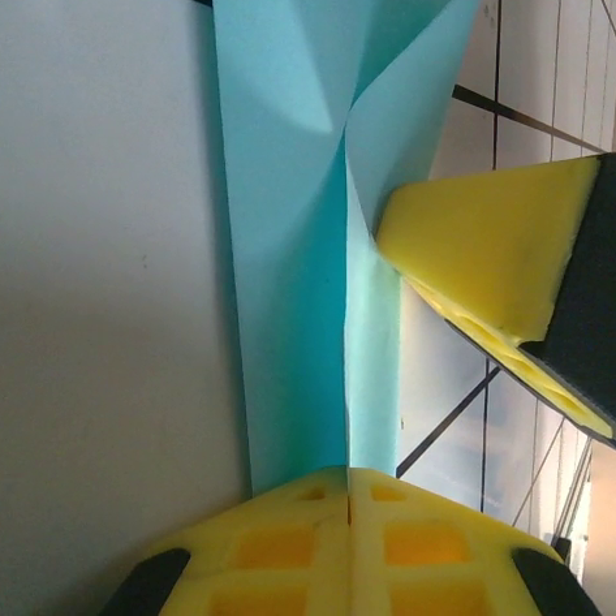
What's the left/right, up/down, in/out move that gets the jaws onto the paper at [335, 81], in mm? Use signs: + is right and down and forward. -1, -68, 23
